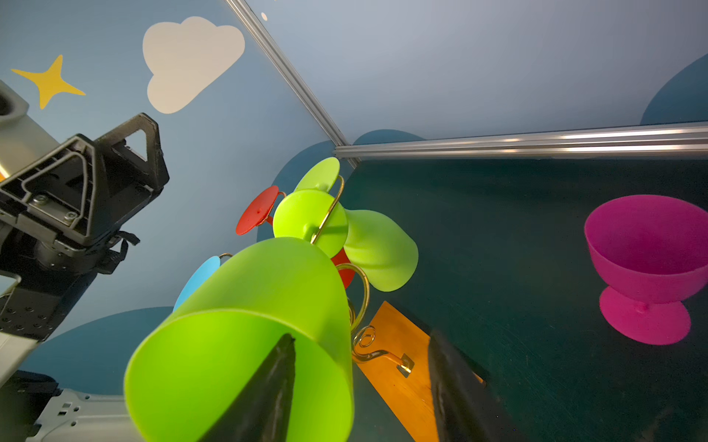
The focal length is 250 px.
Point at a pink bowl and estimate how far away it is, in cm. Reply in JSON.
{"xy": [645, 232], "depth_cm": 26.1}
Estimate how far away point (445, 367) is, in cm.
8.2
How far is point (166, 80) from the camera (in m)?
0.644
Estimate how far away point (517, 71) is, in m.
0.436
